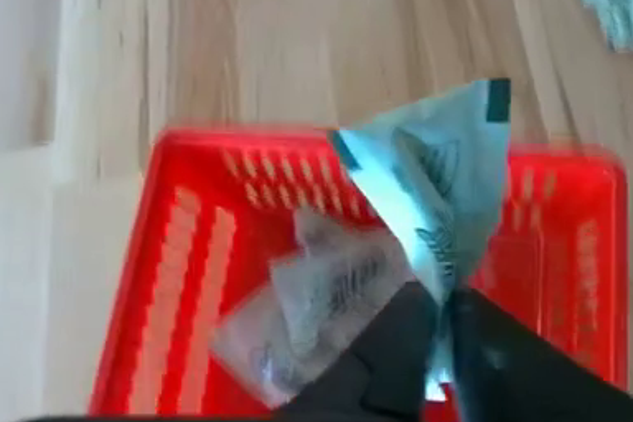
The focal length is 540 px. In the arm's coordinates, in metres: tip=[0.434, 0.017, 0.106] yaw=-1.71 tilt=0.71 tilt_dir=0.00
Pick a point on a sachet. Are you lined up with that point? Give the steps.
Sachet: pixel (310, 292)
Going straight down, the gripper lands at: (445, 314)
Gap right in the image ≈ -0.052 m
Gap up in the image ≈ 0.023 m
Image right, in the arm's axes = (cos(yaw), sin(yaw)) = (cos(-1.71), sin(-1.71)) = (-0.139, -0.990)
Image up, in the arm's axes = (-sin(yaw), cos(yaw)) = (0.990, -0.139)
Move = gap right × image right + gap up × image up = -0.052 × (-0.139, -0.990) + 0.023 × (0.990, -0.139) = (0.030, 0.048) m
Goal = tip + move = (0.434, 0.017) + (0.030, 0.048) = (0.464, 0.065) m
Length of the move = √(0.030² + 0.048²) = 0.057 m
Lined up (within 0.02 m)? 0.057 ≥ 0.02, so no
